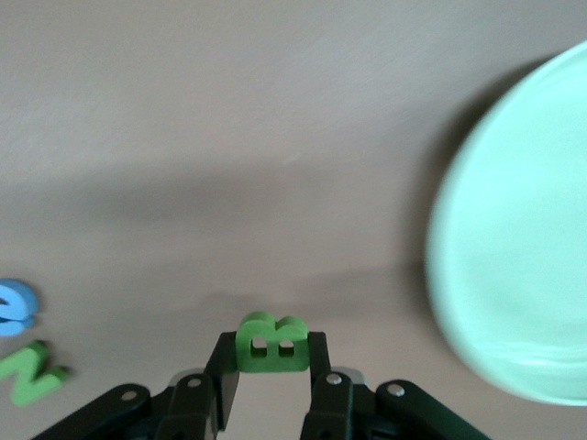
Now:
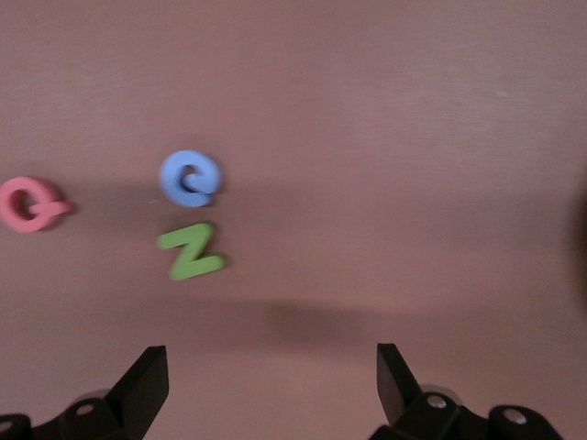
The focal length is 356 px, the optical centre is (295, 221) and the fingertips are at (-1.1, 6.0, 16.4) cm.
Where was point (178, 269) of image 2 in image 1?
[19, 396]
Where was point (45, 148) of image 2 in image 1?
out of view
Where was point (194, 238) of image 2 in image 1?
[24, 364]
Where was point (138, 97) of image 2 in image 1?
out of view
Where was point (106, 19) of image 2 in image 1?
out of view
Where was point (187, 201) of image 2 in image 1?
[2, 331]
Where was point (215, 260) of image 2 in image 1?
[53, 380]
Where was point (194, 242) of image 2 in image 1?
[25, 367]
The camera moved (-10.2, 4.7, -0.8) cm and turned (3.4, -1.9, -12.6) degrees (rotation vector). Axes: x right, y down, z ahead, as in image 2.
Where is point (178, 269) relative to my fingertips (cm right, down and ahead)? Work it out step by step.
Same point in image 1: (19, 396)
Lens distortion: small
Corrected for the turn = (19, 396) rotated by (-3.4, 1.9, 12.6) degrees = (-3, 354)
Parallax in x = -3 - 178 = -181 px
Pixels from centre = -3 - 295 = -298 px
Depth = (focal length × move right - pixels from centre × move ahead) / parallax = (356 × (-10.2) - (-298) × (-0.8)) / (-181) = (-3631.2 - 238.4) / (-181) = -3869.6 / (-181) = 21.4 cm
Right of the camera = (x - centre x) × depth / focal length = (178 - 295) × 21.4 / 356 = -7.0 cm
Down from the camera = (y - centre y) × depth / focal length = (269 - 221) × 21.4 / 356 = 2.9 cm
From the fingertips = (right, down, depth) - fingertips = (-7.0, 2.9, 21.4) - (-1.1, 6.0, 16.4) = (-5.9, -3.1, 5.0) cm
Between the fingers? no
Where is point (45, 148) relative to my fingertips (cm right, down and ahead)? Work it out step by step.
Same point in image 1: out of view, so can't triangulate
Depth ≈ 20.8 cm
Right of the camera ≈ -14.8 cm
Down from the camera ≈ -4.3 cm
From the fingertips = (right, down, depth) - fingertips = (-14.8, -4.3, 20.8) - (-1.1, 6.0, 16.4) = (-13.7, -10.3, 4.4) cm
Between the fingers? no
